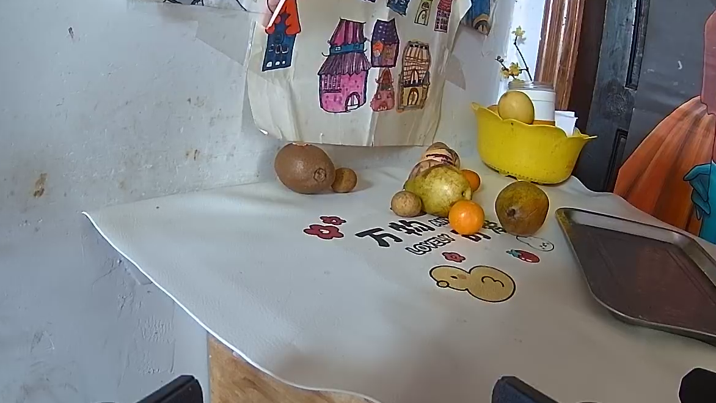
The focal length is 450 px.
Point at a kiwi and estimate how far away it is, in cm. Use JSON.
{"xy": [303, 167], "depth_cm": 42.5}
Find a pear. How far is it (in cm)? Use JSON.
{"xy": [439, 186], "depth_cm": 42.0}
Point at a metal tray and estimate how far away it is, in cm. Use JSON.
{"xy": [649, 274], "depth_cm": 38.4}
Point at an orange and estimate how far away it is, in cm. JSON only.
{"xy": [466, 217], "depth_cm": 39.9}
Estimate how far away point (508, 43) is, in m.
0.735
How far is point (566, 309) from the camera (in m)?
0.299
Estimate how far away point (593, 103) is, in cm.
87.8
